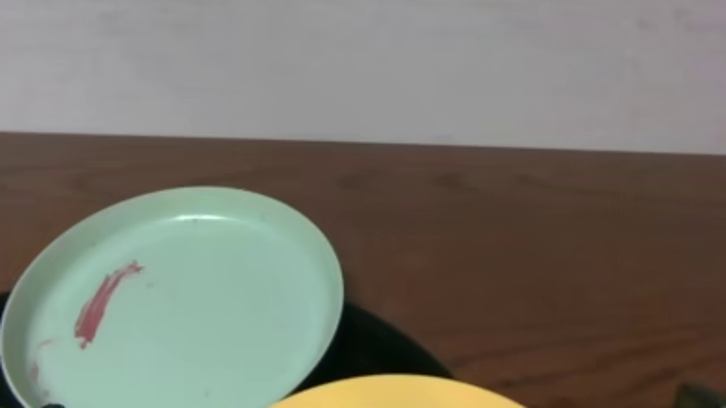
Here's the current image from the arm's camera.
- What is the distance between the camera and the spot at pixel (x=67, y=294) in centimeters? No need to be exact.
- Relative to the camera, the spot at pixel (x=67, y=294) sits at a depth of 33cm.
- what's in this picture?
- a pale green round plate with a reddish smear sits on a dark brown wooden surface, with part of a yellow round item and something black near it and a pale background behind.
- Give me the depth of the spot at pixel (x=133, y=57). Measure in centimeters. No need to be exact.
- The camera is separated from the spot at pixel (x=133, y=57) by 57cm.
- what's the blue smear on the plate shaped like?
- it's reddish, not blue, and shaped like a streak
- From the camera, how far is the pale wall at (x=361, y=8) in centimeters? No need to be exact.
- The camera sees the pale wall at (x=361, y=8) at a depth of 56cm.
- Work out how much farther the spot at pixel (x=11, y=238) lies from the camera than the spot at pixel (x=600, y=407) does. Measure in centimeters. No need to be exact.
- The depth gap between the spot at pixel (x=600, y=407) and the farther spot at pixel (x=11, y=238) is 11cm.
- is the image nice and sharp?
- no, it's a bit blurry
